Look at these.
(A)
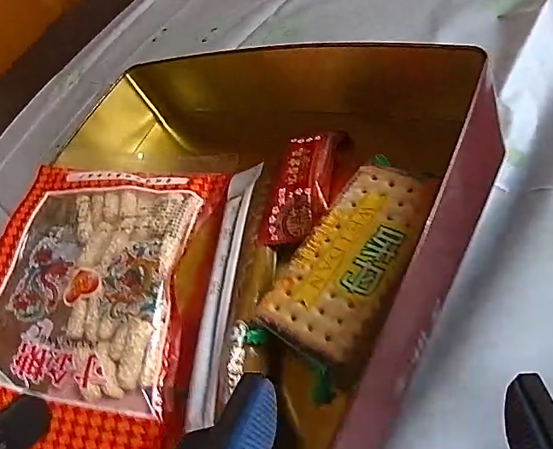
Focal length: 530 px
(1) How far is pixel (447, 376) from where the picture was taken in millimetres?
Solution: 191 mm or so.
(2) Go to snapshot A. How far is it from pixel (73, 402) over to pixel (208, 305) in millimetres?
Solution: My estimate is 89 mm.
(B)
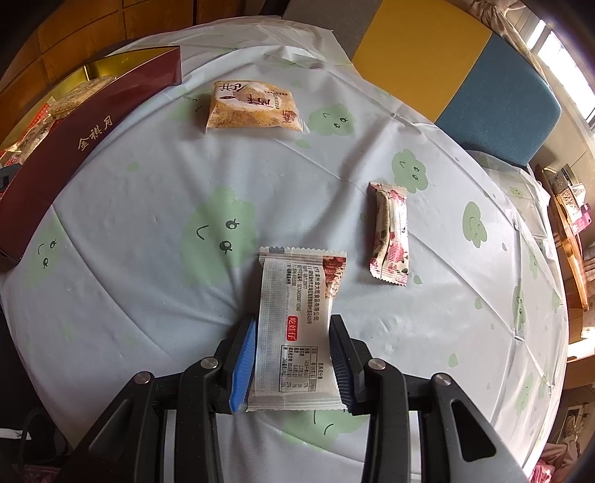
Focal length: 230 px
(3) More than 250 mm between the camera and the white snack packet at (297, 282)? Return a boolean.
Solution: False
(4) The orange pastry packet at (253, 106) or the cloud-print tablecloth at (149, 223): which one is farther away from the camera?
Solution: The orange pastry packet is the more distant one.
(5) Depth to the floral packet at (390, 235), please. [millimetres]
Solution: Approximately 145 mm.
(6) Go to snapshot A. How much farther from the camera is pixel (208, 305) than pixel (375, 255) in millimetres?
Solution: by 44 mm
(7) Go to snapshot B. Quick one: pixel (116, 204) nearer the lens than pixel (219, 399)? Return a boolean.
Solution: False
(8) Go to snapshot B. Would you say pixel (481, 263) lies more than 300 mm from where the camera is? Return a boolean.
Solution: False
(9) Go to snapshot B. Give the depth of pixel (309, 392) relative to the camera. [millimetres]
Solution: Pixel (309, 392) sits about 102 mm away.
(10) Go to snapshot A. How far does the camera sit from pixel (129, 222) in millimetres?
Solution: About 304 mm.
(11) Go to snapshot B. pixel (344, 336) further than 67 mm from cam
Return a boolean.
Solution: True
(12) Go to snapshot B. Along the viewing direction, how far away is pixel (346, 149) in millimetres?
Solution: The depth is 185 mm.
